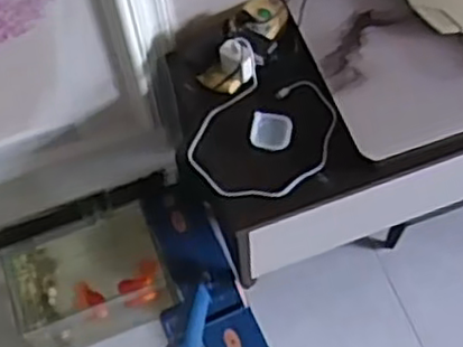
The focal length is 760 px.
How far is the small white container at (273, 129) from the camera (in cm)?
112.1
